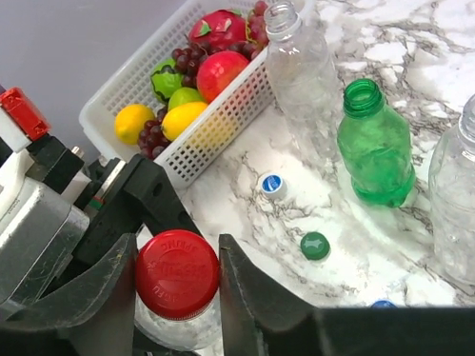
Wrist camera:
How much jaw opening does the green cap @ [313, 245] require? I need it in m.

The green cap @ [313, 245] measures 0.030 meters across.

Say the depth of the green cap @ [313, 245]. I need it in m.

The depth of the green cap @ [313, 245] is 0.408 meters.

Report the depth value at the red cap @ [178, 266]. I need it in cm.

Measured from the camera, the red cap @ [178, 266] is 12.9 centimeters away.

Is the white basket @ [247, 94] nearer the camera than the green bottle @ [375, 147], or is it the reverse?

Between the white basket @ [247, 94] and the green bottle @ [375, 147], the one that comes first in depth is the green bottle.

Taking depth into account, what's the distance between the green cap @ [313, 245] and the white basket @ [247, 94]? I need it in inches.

Measured in 3D, the distance from the green cap @ [313, 245] to the white basket @ [247, 94] is 8.9 inches.

